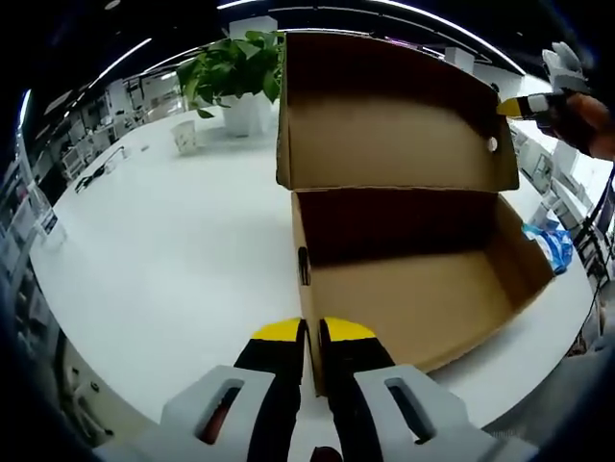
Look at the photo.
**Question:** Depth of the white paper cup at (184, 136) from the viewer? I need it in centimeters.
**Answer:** around 40.0 centimeters

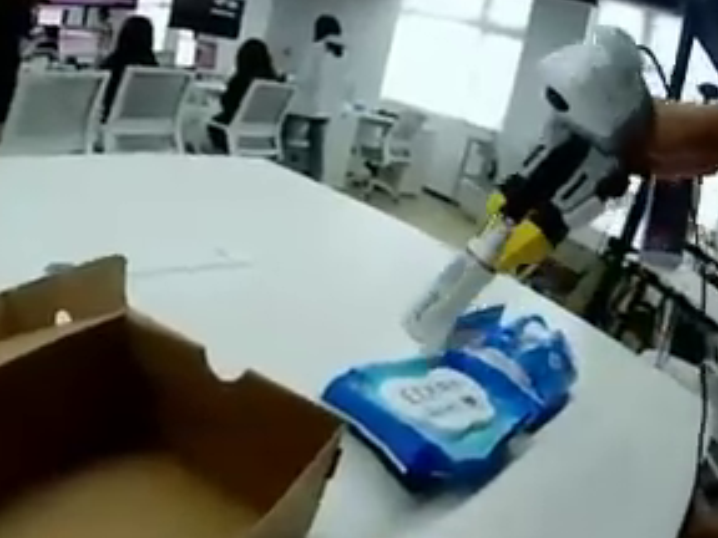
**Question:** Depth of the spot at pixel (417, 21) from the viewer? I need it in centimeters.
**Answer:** around 543.6 centimeters

